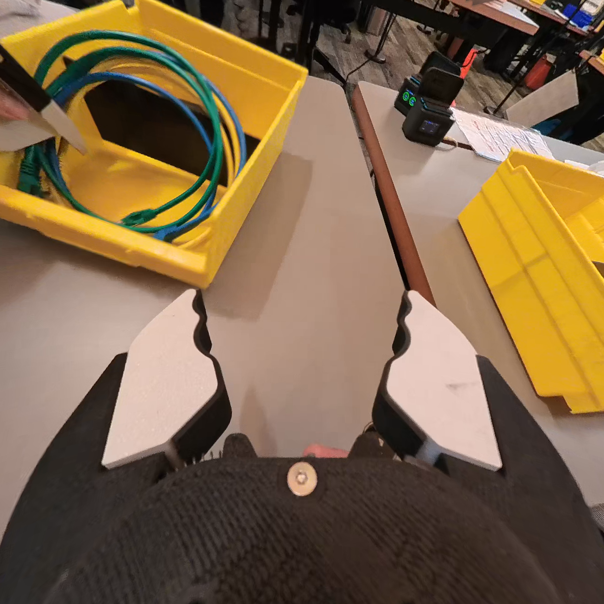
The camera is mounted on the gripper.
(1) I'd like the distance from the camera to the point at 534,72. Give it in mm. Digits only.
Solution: 3547
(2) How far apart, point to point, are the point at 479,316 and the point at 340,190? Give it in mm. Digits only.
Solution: 256
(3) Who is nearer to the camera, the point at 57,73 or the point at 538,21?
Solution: point at 57,73
